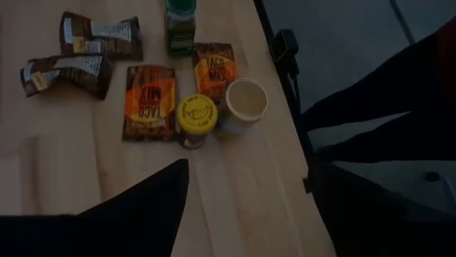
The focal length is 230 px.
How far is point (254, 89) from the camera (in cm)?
30.8
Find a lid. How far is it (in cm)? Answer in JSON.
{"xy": [197, 109], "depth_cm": 27.8}
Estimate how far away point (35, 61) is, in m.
0.34
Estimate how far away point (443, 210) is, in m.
1.47
